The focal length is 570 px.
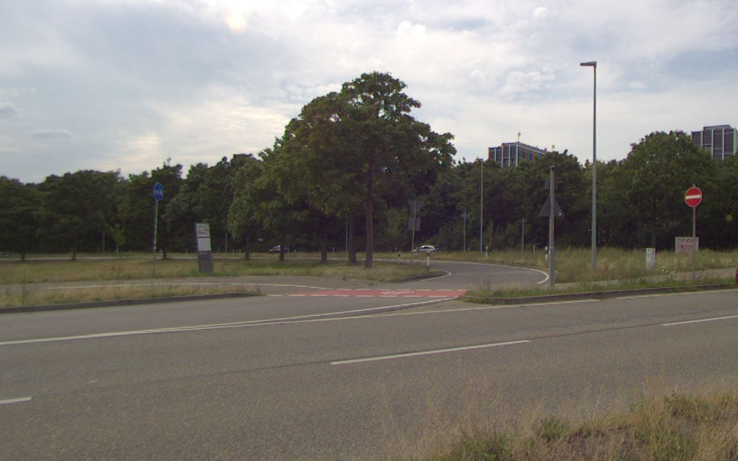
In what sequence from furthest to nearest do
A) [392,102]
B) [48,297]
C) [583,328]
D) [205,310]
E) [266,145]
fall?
[266,145] > [392,102] > [48,297] > [205,310] > [583,328]

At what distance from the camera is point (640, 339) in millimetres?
7672

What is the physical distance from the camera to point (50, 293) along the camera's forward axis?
47.6 feet

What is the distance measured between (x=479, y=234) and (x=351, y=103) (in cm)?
4867

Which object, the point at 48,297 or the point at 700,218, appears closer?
the point at 48,297

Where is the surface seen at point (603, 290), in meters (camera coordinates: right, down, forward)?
(6.12, 1.51, 14.46)

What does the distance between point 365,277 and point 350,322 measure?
13101 mm

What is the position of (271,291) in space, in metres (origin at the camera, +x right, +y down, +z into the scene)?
(-2.90, 1.75, 17.49)

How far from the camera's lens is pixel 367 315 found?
1062cm

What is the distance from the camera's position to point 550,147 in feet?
216

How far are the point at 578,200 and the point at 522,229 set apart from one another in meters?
8.41

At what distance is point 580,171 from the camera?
2913 inches

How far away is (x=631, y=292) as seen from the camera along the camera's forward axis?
1431cm

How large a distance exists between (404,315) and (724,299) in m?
7.64

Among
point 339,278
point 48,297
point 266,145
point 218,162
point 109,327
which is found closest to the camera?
point 109,327

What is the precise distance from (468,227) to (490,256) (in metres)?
31.9

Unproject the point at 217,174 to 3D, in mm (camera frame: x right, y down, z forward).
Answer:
(-19495, -7033, 75981)

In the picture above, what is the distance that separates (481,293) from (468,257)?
3604 cm

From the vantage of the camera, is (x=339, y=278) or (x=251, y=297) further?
(x=339, y=278)

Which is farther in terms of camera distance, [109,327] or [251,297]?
[251,297]

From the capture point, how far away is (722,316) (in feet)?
31.8

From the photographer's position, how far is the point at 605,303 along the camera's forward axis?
11.9 m

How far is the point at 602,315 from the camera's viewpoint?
1007 cm
